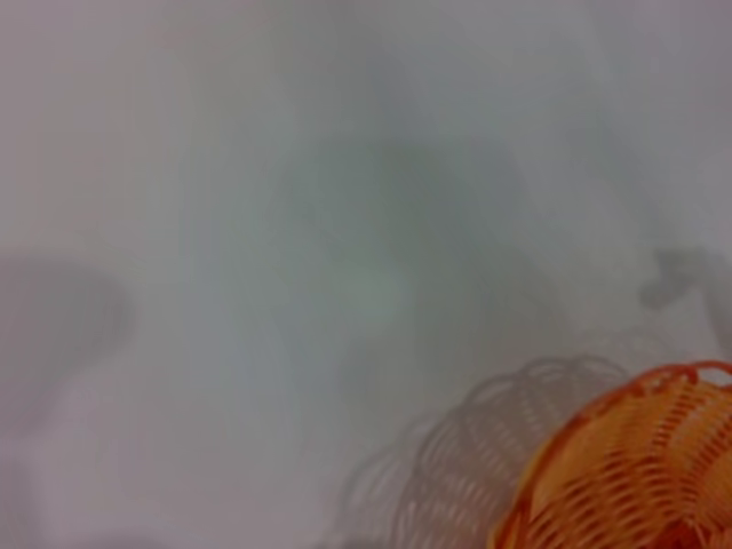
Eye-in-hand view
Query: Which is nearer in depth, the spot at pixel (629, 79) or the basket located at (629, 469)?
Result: the basket located at (629, 469)
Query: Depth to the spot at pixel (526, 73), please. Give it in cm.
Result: 33.5 cm
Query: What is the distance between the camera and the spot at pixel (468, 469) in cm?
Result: 24.6 cm
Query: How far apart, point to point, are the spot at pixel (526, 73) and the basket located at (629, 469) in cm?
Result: 18.6 cm
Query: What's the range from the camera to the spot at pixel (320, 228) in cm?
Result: 24.9 cm
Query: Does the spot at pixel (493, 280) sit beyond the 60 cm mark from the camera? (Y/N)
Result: N
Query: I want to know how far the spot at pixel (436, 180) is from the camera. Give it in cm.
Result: 28.4 cm
